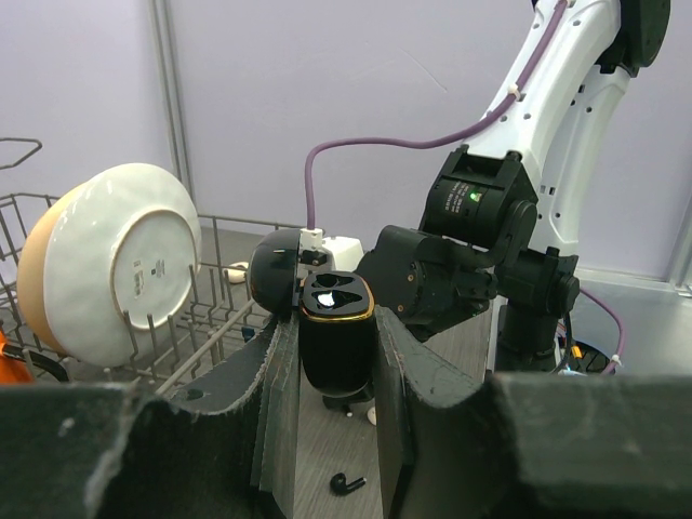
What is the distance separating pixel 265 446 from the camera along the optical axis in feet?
0.241

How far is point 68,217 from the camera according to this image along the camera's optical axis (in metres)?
0.355

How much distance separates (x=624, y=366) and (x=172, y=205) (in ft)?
1.875

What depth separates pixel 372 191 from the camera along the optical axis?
0.847 metres

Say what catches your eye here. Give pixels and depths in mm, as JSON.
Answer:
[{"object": "case", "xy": [335, 351], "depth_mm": 129}]

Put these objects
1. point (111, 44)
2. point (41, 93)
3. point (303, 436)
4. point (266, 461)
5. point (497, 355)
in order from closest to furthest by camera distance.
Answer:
point (266, 461), point (303, 436), point (497, 355), point (41, 93), point (111, 44)

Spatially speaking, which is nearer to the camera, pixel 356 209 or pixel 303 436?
pixel 303 436

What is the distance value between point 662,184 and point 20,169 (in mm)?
1040

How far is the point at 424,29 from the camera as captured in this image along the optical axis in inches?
28.14

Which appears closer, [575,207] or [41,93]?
[575,207]

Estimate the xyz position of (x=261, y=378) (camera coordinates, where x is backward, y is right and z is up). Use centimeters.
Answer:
(-8.3, -1.7, -2.3)

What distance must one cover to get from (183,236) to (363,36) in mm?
511

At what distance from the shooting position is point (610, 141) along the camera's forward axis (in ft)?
2.282

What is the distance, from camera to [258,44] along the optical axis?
0.818 m

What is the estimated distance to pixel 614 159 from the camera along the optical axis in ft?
2.309

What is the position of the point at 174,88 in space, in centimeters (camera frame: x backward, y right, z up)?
(-90.9, -37.2, 37.5)

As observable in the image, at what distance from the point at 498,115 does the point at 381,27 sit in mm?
487

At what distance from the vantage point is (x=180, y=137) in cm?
94.8
